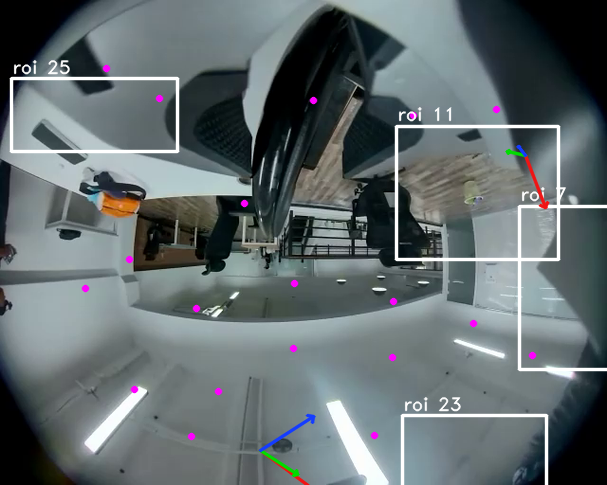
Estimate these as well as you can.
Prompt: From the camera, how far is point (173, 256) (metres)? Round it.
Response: approximately 3.5 m

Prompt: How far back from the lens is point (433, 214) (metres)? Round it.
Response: approximately 2.8 m

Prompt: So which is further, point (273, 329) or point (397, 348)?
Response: point (397, 348)

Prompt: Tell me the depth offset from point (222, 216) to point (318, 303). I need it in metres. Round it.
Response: approximately 3.8 m

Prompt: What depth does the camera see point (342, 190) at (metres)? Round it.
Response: approximately 2.0 m

